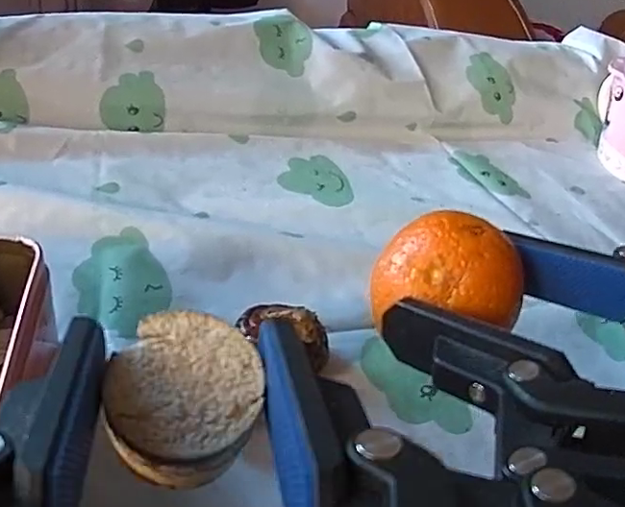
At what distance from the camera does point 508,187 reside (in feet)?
1.25

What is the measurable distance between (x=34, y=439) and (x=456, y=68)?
0.44 metres

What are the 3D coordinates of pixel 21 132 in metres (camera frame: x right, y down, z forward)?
(-0.176, -0.073, 0.322)

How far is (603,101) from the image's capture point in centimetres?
47.5

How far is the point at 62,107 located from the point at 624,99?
421mm

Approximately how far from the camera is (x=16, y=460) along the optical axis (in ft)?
0.23

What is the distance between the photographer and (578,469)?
0.09 m

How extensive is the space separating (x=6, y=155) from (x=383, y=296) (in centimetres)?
25.6

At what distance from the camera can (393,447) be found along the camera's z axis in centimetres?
8.5

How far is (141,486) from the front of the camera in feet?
0.56

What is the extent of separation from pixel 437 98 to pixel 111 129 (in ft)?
0.80

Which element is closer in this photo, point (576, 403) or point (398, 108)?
point (576, 403)

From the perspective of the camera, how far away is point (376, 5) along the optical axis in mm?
1674

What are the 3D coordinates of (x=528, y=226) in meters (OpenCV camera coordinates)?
(0.130, -0.013, 0.334)

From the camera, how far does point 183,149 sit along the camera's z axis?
1.162ft

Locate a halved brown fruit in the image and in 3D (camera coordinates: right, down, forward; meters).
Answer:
(184, 394), at (-0.024, 0.027, 0.109)

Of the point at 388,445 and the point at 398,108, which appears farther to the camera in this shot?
the point at 398,108

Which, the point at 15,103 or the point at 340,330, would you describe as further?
the point at 15,103
